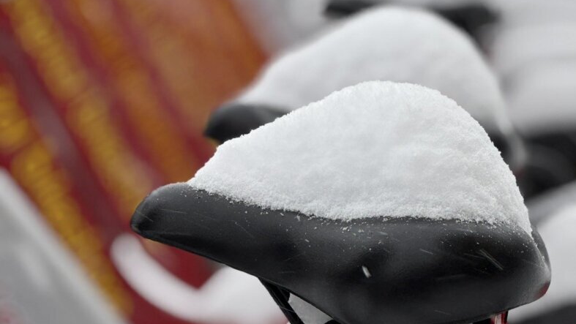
**What depth would a depth sensor at the camera report for point (385, 105)?**
927 millimetres.

**What's the distance from my viewpoint to the bicycle saddle near (363, 214)?**
899 millimetres.

**What's the distance to the black bicycle seat near (359, 260) from the camera position?**
882 millimetres.

**Quick one: depth of point (488, 215)?**
902 millimetres.

**I'd like the distance from the camera to point (458, 126).**
932 millimetres.

**What's the distance to point (432, 259) from the camera position?**
879 millimetres.

**Estimate the real-world distance between the bicycle saddle near (363, 214) and the black bicycle seat near (359, 260).**
32 millimetres.

